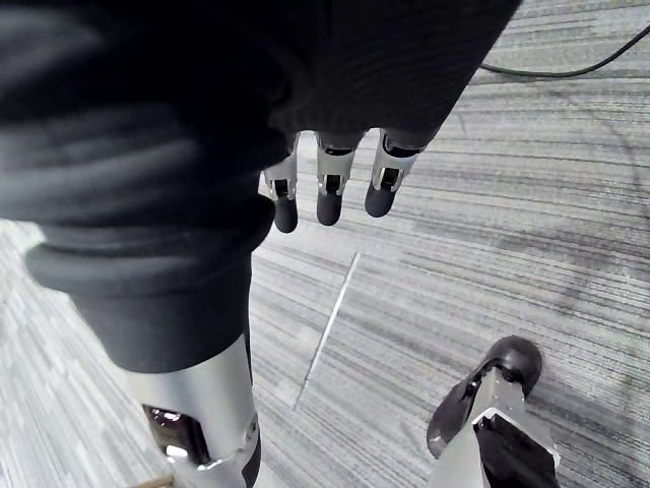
distance camera pixel (x=286, y=293)
(in cm)
64.7 centimetres.
Any idea how far pixel (x=374, y=239) is from pixel (x=587, y=355)? (in cm)
33.3 centimetres.
How far apart are pixel (x=390, y=353) and pixel (x=594, y=140) in real space, point to point? (in cm)
42.1 centimetres.
Which is the more distant of pixel (x=374, y=239) and pixel (x=205, y=450)?
Pixel (x=374, y=239).
How far away does pixel (x=385, y=181) sit from the point where this was shot? (in cm)
15.8 centimetres.
